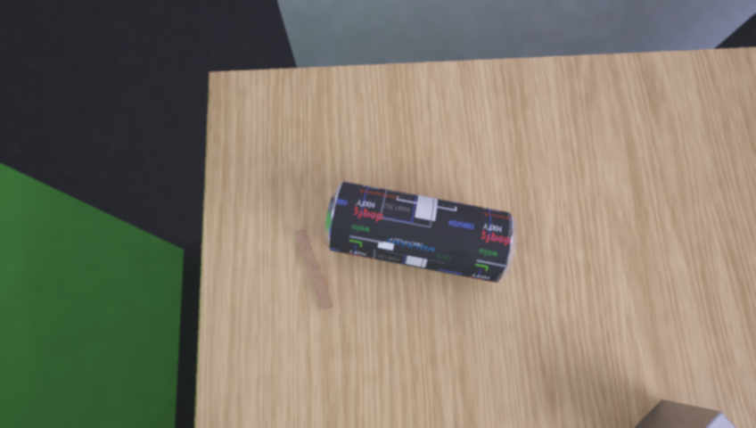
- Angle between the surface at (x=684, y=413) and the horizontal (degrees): 90
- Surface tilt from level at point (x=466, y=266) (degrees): 56
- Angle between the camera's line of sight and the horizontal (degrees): 75
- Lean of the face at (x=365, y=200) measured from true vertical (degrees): 69
